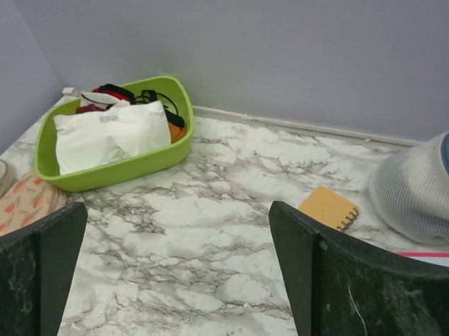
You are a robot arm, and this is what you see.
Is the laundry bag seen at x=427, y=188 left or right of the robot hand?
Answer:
Pretty sure it's right.
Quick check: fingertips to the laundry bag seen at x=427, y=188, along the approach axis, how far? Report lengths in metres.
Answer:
Something like 0.166 m.
